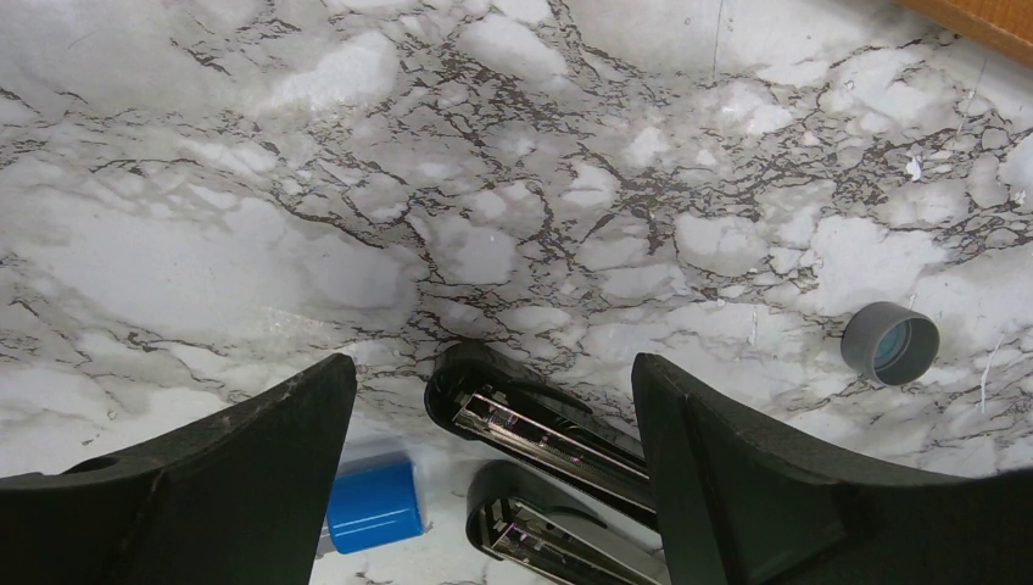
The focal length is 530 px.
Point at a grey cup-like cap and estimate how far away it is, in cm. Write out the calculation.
Pixel: (891, 335)
Edge pixels: (847, 327), (932, 361)
Size in pixels = sqrt((932 - 847)**2 + (361 - 327)**2) = 92 px
True size ~ 3.6 cm
Distance = focal length * true size / size in pixels = 530 * 3.6 / 92 = 20.7 cm
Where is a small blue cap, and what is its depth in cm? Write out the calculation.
Pixel: (374, 508)
Edge pixels: (364, 469), (381, 544)
Size in pixels = sqrt((381 - 364)**2 + (544 - 469)**2) = 77 px
True size ~ 2.7 cm
Distance = focal length * true size / size in pixels = 530 * 2.7 / 77 = 18.6 cm
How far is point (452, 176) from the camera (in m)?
0.177
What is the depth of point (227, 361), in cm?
18.3
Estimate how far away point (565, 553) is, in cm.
20.3
